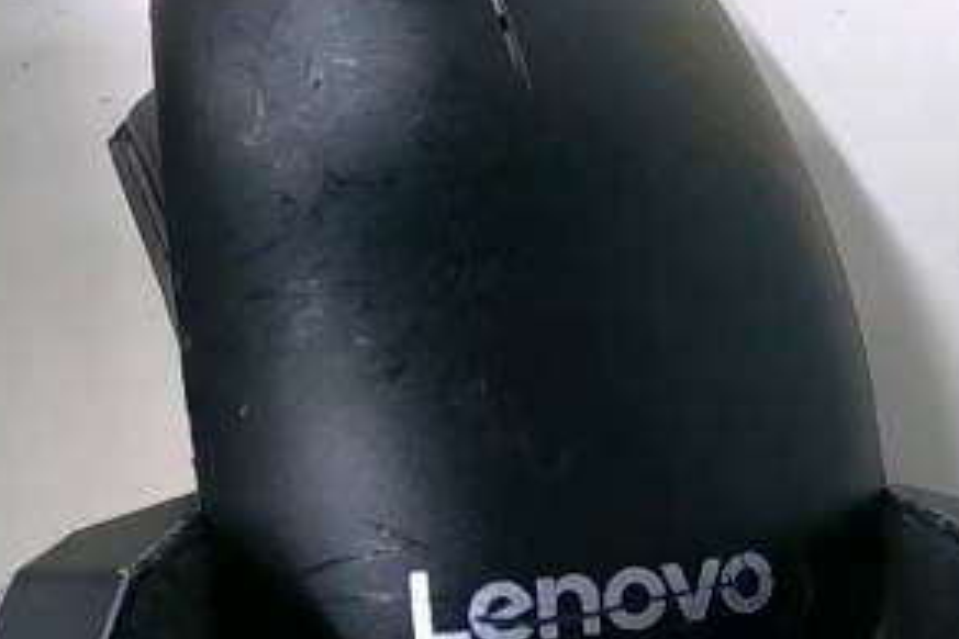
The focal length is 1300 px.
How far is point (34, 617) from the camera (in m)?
0.07
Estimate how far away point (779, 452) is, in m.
0.10
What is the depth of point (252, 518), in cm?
10.0
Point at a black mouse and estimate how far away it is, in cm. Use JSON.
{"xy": [535, 406], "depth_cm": 9.8}
